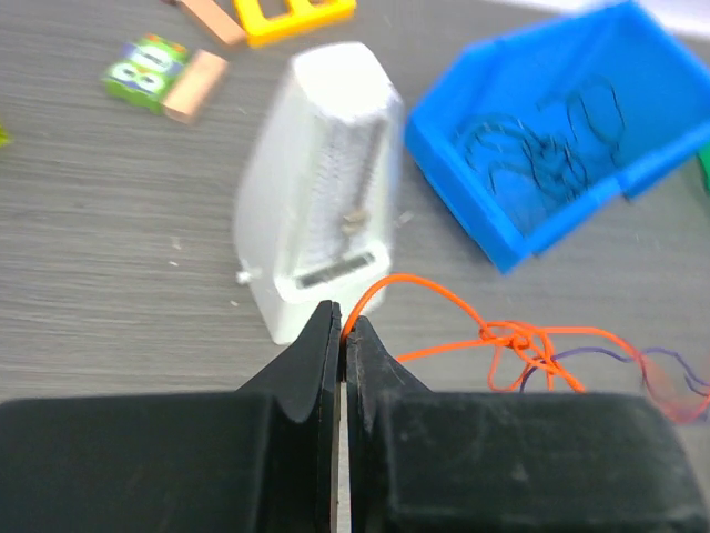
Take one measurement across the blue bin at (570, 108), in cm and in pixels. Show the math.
Actual span: about 25.0 cm
Edges: (445, 202), (669, 35)
Span in pixels = sqrt((669 - 445)^2 + (202 - 35)^2) = 279 px
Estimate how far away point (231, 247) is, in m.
0.38
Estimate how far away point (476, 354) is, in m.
0.38
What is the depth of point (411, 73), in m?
0.50
